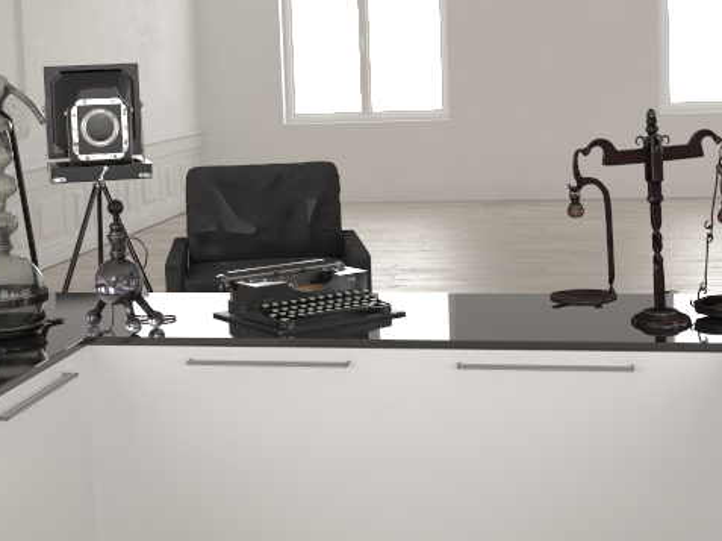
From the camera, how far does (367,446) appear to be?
3041 millimetres

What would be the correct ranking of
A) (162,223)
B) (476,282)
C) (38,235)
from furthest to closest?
(162,223)
(38,235)
(476,282)

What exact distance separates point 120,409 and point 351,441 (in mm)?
550

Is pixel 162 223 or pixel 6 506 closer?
pixel 6 506

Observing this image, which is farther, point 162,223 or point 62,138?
point 162,223

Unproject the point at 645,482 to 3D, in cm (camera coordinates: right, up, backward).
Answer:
(60, -45, -295)

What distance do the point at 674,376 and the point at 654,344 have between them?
0.08 meters

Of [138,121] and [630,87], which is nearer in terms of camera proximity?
[138,121]

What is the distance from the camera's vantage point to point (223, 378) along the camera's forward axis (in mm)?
3076

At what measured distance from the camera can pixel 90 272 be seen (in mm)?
9821

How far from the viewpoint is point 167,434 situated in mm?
3121

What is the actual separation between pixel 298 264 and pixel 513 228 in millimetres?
8201

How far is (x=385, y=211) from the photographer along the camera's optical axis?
1300 cm

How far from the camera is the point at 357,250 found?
640 cm

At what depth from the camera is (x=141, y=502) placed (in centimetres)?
316

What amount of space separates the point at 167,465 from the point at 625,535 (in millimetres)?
1034

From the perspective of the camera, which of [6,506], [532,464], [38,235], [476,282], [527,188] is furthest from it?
[527,188]

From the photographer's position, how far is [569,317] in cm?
318

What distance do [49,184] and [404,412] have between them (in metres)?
7.52

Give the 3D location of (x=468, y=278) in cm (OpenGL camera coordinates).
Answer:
(71, -4, -907)

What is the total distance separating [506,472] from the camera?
300cm

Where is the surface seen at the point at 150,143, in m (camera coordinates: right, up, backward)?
(-1.96, 1.18, -12.31)

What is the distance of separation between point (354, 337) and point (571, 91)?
10758 mm
